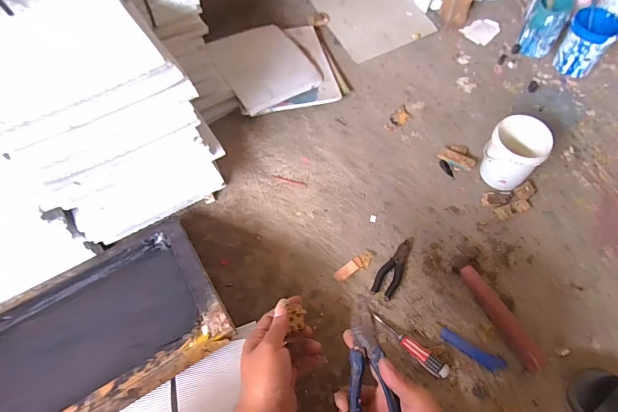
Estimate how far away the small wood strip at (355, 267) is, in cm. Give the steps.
Edge pixels: (334, 277), (373, 255)
Real span across the line of sight ≈ 9.6 cm
Apparent span = √((373 − 334)² + (277 − 255)²) = 45 px
Focal length ≈ 370 px
Depth = focal length × real span ÷ apparent span = 370 × 9.6 ÷ 45 = 78.9 cm
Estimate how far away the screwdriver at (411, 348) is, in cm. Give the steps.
Edge pixels: (372, 314), (448, 375)
Real span across the line of sight ≈ 19.0 cm
Apparent span = √((448 − 372)² + (375 − 314)²) = 97 px
Depth = focal length × real span ÷ apparent span = 370 × 19.0 ÷ 97 = 72.5 cm
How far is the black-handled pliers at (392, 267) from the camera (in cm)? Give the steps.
Edge pixels: (412, 238), (385, 298)
Real span across the line of sight ≈ 14.1 cm
Apparent span = √((412 − 385)² + (298 − 238)²) = 66 px
Depth = focal length × real span ÷ apparent span = 370 × 14.1 ÷ 66 = 79.0 cm
